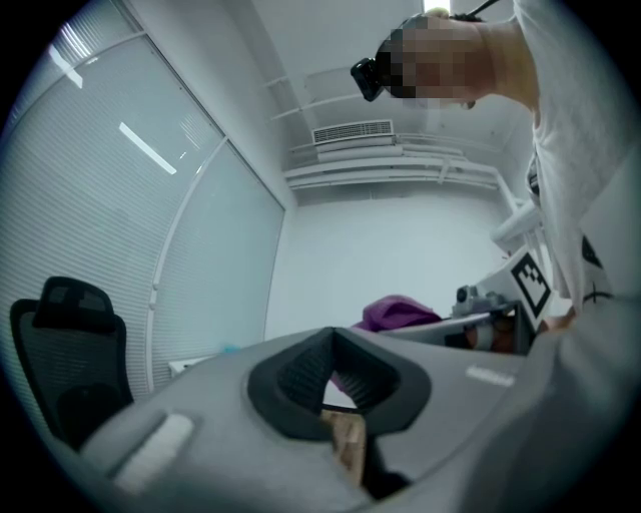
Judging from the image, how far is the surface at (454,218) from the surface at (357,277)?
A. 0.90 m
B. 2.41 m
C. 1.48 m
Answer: C.
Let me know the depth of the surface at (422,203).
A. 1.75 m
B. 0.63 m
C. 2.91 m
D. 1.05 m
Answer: A.
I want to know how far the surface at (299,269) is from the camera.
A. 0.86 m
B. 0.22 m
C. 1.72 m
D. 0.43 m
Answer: C.
